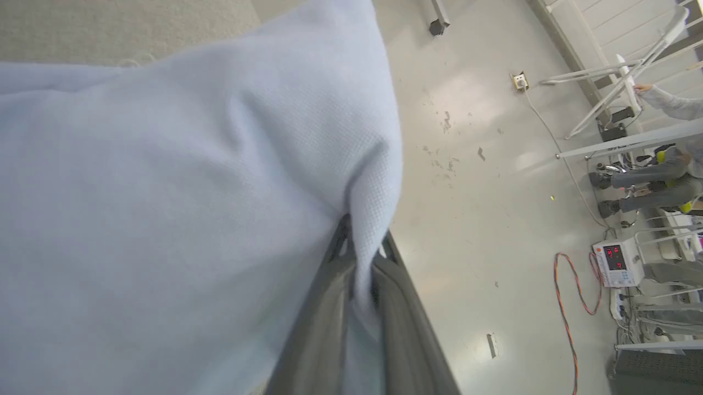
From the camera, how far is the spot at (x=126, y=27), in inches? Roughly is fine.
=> 7 inches
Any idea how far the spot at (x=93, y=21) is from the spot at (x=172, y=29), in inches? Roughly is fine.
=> 2 inches
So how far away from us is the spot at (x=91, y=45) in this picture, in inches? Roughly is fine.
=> 6 inches
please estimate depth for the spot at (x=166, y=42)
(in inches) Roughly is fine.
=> 8 inches
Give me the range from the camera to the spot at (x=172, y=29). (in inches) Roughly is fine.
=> 8 inches
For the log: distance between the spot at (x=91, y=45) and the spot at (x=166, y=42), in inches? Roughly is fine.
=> 2 inches
